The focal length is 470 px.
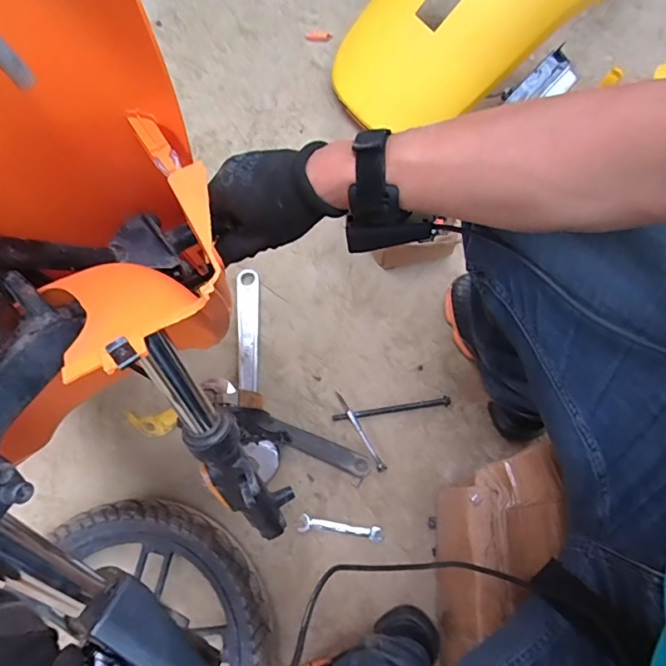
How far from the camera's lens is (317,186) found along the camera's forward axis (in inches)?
13.10

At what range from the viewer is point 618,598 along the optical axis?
0.349 meters

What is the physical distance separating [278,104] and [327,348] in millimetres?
497

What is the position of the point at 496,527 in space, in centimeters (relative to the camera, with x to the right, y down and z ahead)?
(17.7, 21.0, 50.3)

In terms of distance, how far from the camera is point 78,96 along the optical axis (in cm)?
25.9

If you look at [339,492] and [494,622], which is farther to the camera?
[339,492]

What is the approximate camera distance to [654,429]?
363 millimetres

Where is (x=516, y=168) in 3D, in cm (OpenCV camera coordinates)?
(11.4, -10.2, 28.8)

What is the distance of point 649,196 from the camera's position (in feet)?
0.908

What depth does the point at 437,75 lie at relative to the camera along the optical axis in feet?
3.444

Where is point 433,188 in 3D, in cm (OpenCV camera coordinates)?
(6.8, -9.8, 31.4)

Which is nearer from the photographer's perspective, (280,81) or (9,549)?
(9,549)

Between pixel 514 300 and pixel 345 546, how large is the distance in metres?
0.479

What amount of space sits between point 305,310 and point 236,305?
117 millimetres

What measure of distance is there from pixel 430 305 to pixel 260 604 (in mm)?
517

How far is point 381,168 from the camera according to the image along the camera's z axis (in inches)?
12.40

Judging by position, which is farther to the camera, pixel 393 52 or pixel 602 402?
pixel 393 52

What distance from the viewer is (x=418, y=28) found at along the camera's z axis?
0.966m

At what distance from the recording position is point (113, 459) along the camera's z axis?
0.738 metres

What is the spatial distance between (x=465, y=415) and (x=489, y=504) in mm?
241

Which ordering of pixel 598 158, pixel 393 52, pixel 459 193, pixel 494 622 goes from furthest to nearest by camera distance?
1. pixel 393 52
2. pixel 494 622
3. pixel 459 193
4. pixel 598 158

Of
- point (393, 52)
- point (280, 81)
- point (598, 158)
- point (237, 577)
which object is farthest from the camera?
point (393, 52)

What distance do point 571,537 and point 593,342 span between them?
0.630 ft
